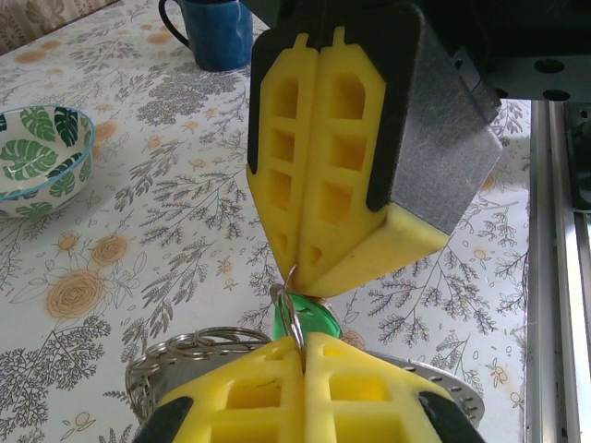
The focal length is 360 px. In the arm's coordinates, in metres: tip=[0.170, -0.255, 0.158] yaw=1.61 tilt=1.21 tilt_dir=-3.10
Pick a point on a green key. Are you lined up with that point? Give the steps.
Green key: pixel (314, 321)
Spot straight below the gripper: below the picture
Offset right in the picture ≈ 0.002 m
Offset up in the picture ≈ 0.008 m
Picture right, in the arm's axes = (cos(yaw), sin(yaw)) = (cos(1.61), sin(1.61)) = (-0.039, 0.999)
Picture up, in the arm's axes = (-sin(yaw), cos(yaw)) = (-0.999, -0.039)
Move = offset right × picture right + offset up × picture up = 0.002 × (-0.039, 0.999) + 0.008 × (-0.999, -0.039) = (-0.008, 0.002) m
Target = tip + move = (0.170, -0.255) + (-0.008, 0.002) = (0.162, -0.253) m
Length of the move = √((-0.008)² + 0.002²) = 0.008 m
Lined up (within 0.02 m)? 0.008 < 0.02, so yes
